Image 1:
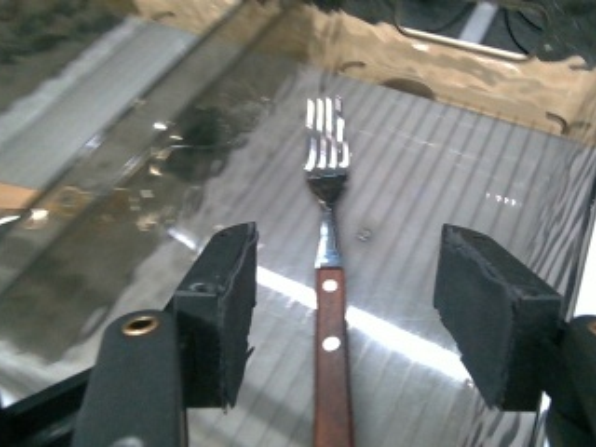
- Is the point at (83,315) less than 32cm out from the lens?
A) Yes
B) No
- A
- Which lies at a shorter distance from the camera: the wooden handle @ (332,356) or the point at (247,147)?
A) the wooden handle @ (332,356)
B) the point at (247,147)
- A
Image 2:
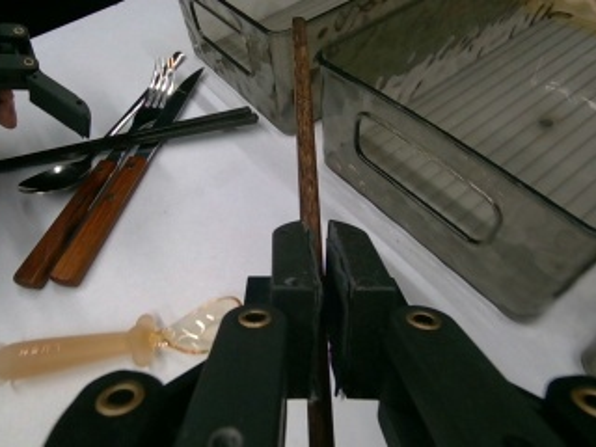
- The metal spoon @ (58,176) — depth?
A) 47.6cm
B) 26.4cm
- B
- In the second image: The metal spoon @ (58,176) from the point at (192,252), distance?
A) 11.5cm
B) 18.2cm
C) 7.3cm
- A
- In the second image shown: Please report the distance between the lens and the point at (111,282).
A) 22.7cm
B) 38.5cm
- A
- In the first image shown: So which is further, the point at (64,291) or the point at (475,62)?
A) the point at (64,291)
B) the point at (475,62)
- B
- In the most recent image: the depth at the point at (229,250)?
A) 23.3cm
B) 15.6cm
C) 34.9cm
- A
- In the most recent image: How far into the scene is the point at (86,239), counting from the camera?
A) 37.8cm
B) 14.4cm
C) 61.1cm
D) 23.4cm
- D
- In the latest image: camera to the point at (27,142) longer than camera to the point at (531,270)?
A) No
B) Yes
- B
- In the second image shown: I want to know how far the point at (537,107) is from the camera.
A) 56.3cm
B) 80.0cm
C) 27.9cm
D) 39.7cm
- C
